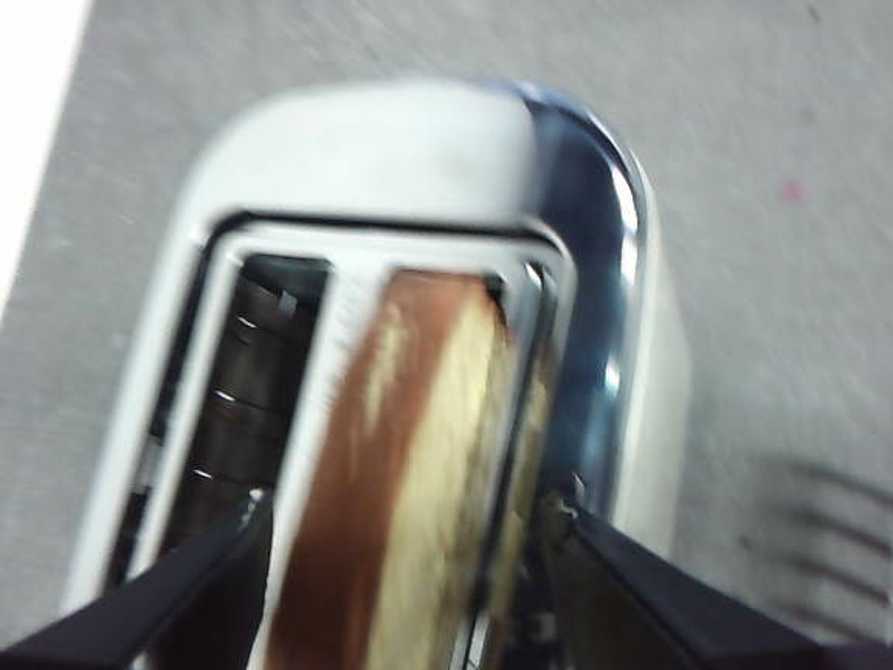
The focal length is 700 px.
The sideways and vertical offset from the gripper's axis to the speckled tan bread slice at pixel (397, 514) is 0.3cm to the left and 2.0cm down.
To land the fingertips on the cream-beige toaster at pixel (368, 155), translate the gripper 1.2cm to the left, 5.9cm up and 10.3cm forward.
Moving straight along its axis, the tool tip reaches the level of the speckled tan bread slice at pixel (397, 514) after 3.3cm.
